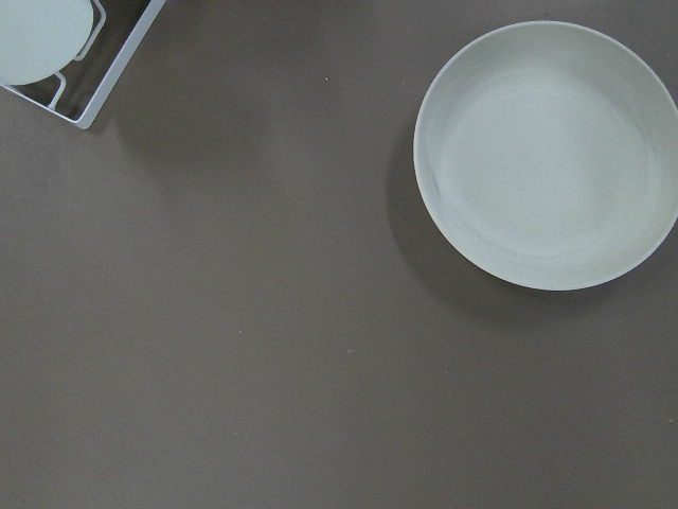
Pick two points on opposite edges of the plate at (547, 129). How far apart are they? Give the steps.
Actual size ≈ 20.1 cm
Edges: (546, 21), (546, 288)
Size in the image = 288 − 21 = 267 px
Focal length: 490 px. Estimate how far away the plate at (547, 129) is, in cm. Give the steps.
Distance = focal length × actual size ÷ size in the image = 490 × 20.1 ÷ 267 = 36.9 cm
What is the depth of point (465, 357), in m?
0.363
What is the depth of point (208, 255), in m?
0.367
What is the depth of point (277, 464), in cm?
35.3
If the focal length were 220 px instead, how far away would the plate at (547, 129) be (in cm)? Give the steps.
Distance = focal length × actual size ÷ size in the image = 220 × 20.1 ÷ 267 = 16.6 cm
